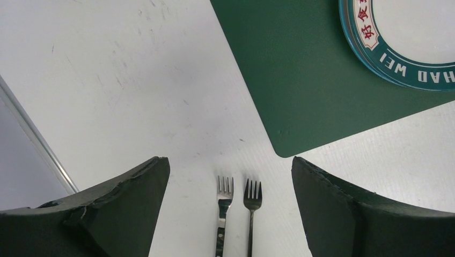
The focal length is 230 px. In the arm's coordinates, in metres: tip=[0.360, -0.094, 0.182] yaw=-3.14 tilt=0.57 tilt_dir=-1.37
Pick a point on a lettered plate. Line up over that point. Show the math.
Lettered plate: pixel (400, 36)
Spot straight below the gripper: (246, 105)
Error right in the image ≈ 0.163 m
Error up in the image ≈ 0.082 m
Image right, in the arm's axes = (cos(yaw), sin(yaw)) = (cos(-3.14), sin(-3.14)) = (-1.000, -0.002)
Image up, in the arm's axes = (-sin(yaw), cos(yaw)) = (0.002, -1.000)
Move = error right * image right + error up * image up = 0.163 * (-1.000, -0.002) + 0.082 * (0.002, -1.000) = (-0.163, -0.082) m
Goal = tip + move = (0.360, -0.094) + (-0.163, -0.082) = (0.197, -0.176) m
Length of the move = sqrt((-0.163)^2 + (-0.082)^2) = 0.182 m
Lined up before moving (within 0.02 m)? 0.182 >= 0.02, so no
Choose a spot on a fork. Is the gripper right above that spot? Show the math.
Fork: pixel (253, 193)
Spot straight below the gripper: (246, 105)
Error right in the image ≈ 0.014 m
Error up in the image ≈ -0.130 m
Image right, in the arm's axes = (cos(yaw), sin(yaw)) = (cos(-3.14), sin(-3.14)) = (-1.000, -0.002)
Image up, in the arm's axes = (-sin(yaw), cos(yaw)) = (0.002, -1.000)
Move = error right * image right + error up * image up = 0.014 * (-1.000, -0.002) + (-0.130) * (0.002, -1.000) = (-0.014, 0.130) m
Goal = tip + move = (0.360, -0.094) + (-0.014, 0.130) = (0.346, 0.036) m
Length of the move = sqrt((-0.014)^2 + 0.130^2) = 0.131 m
Lined up (within 0.02 m)? 0.131 >= 0.02, so no
